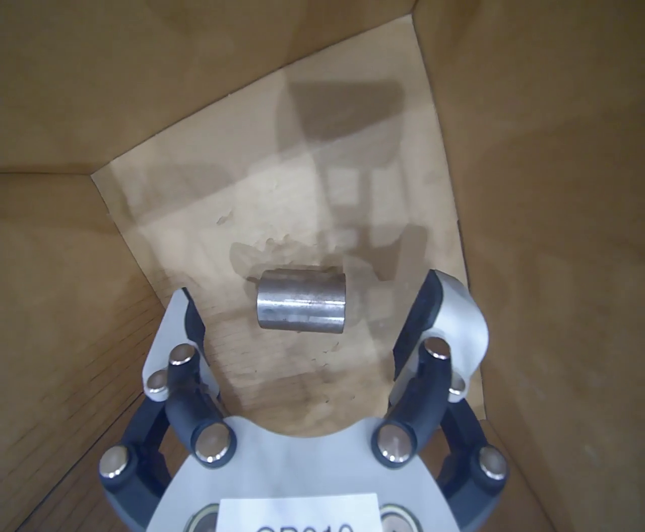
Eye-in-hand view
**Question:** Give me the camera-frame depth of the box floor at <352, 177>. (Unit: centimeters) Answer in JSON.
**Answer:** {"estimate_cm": 14.7}

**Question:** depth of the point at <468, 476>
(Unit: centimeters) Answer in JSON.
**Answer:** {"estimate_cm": 6.1}

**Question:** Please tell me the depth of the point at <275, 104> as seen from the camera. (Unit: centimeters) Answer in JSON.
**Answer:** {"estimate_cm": 13.8}

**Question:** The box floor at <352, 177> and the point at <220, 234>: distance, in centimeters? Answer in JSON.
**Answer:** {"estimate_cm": 9.6}

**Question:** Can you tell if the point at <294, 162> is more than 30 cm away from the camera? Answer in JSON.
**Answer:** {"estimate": false}

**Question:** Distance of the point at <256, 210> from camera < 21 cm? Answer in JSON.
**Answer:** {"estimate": true}

